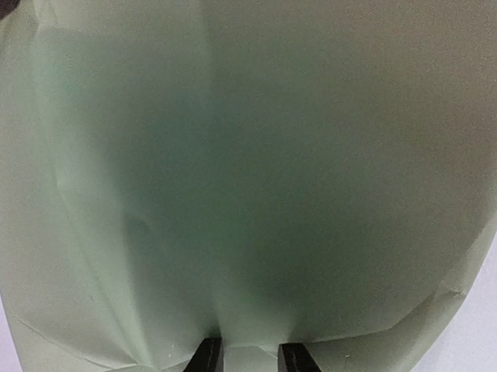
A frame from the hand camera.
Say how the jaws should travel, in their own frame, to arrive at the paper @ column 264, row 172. Right: 2 mm, up: 57 mm, forward: 18 mm.
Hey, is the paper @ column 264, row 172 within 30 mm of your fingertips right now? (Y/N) N.
